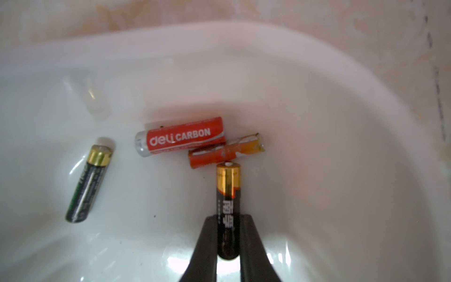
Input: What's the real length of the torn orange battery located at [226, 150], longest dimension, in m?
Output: About 0.042 m.
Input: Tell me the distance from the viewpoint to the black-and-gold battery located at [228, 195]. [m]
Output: About 0.087 m.
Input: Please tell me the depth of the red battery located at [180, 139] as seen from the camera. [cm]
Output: About 8.6 cm.
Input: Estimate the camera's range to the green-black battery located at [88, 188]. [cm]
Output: About 9.0 cm.
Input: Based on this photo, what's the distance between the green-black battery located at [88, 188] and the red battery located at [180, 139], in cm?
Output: About 6.0 cm.
